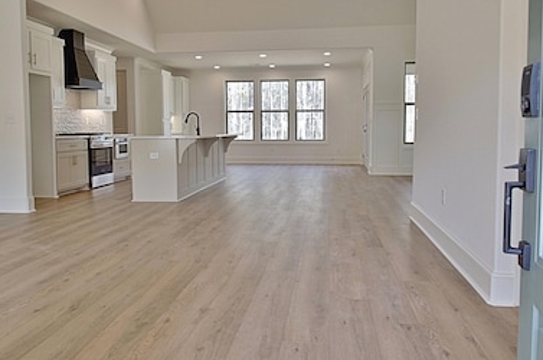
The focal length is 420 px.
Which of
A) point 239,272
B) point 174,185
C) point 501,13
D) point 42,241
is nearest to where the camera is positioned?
point 501,13

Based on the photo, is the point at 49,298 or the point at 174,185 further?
the point at 174,185

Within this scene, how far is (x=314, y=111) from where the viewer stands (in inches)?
444

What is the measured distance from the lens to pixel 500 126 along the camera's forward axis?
2250 mm

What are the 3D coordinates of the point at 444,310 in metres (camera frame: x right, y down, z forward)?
(0.94, 0.70, 2.32)

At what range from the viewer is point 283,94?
1140 cm

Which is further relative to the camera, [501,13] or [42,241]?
[42,241]

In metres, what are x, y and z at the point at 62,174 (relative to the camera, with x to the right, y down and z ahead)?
(-3.08, -0.09, 6.26)

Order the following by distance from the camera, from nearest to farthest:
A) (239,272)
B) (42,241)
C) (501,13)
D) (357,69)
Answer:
(501,13)
(239,272)
(42,241)
(357,69)

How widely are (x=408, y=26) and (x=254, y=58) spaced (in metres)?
3.43

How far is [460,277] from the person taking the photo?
280 centimetres

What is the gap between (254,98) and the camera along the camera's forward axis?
11492 mm

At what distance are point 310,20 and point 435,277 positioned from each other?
6578 mm

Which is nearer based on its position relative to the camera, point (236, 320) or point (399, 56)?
point (236, 320)

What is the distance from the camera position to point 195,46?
866cm

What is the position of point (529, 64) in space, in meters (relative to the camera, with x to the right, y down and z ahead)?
(0.62, -0.28, 0.98)

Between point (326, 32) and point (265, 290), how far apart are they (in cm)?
679

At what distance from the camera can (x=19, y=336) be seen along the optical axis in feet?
6.91

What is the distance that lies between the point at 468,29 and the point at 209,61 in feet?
26.7

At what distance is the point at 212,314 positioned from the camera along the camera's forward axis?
91.1 inches

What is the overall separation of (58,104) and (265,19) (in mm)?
4249

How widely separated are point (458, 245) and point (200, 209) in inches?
123

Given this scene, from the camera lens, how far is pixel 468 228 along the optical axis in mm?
2789
